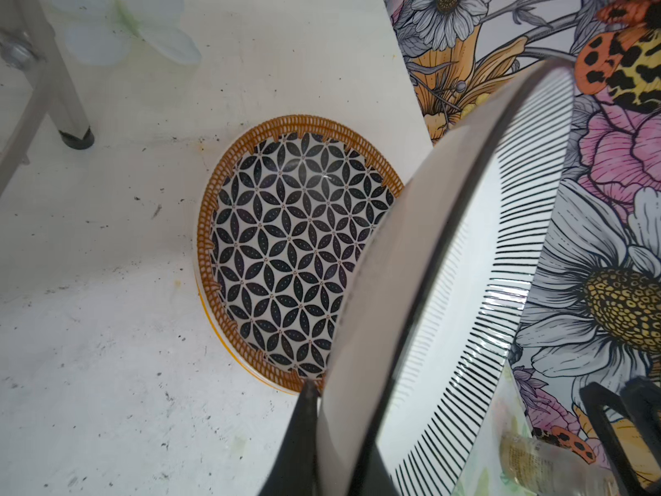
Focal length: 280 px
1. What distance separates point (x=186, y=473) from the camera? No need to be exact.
The camera is 7 in from point (x=186, y=473).
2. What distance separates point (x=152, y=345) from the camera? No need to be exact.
The camera is 7 in from point (x=152, y=345).
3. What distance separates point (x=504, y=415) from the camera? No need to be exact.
The camera is 15 in from point (x=504, y=415).
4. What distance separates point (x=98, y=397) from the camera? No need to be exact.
The camera is 7 in from point (x=98, y=397).
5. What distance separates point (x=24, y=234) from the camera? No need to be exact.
The camera is 6 in from point (x=24, y=234).
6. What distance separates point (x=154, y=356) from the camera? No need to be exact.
The camera is 7 in from point (x=154, y=356).
